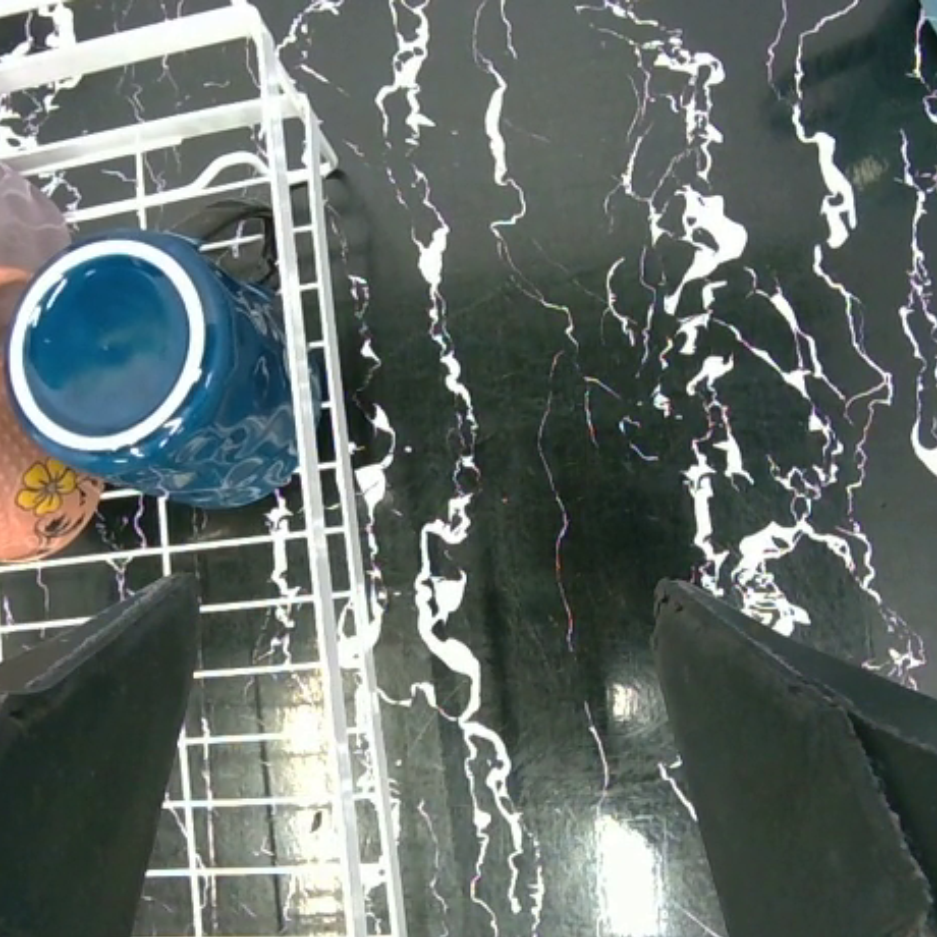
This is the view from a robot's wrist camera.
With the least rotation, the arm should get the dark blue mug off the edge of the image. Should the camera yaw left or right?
right

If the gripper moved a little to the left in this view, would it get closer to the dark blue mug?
yes

